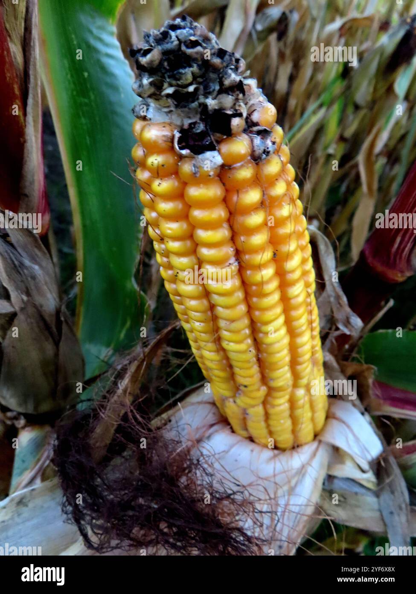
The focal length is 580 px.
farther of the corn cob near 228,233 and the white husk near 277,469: white husk
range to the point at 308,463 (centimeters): 26
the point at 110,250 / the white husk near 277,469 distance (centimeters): 13
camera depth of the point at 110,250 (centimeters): 29
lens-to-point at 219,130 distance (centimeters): 17
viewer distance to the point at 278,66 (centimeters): 37
